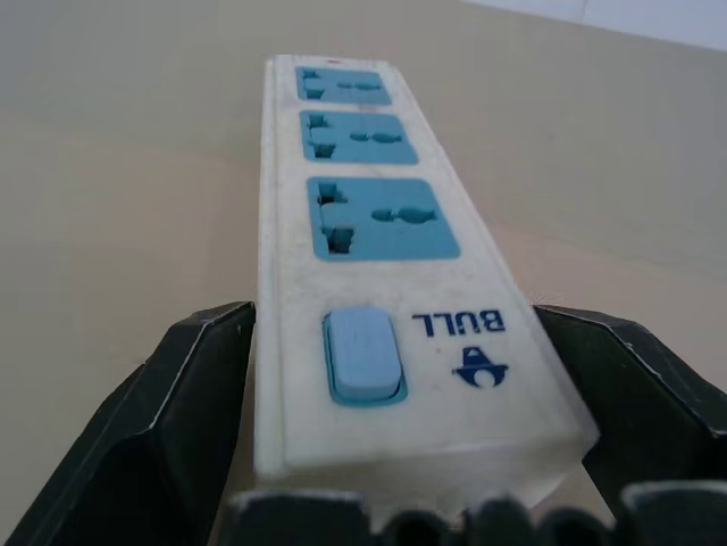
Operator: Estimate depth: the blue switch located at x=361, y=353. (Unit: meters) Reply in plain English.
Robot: The camera sees the blue switch located at x=361, y=353 at a depth of 0.075 meters.
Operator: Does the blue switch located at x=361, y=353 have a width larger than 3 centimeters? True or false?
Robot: False.
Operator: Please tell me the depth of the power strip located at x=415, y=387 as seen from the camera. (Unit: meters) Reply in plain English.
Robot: The power strip located at x=415, y=387 appears at a camera distance of 0.074 meters.
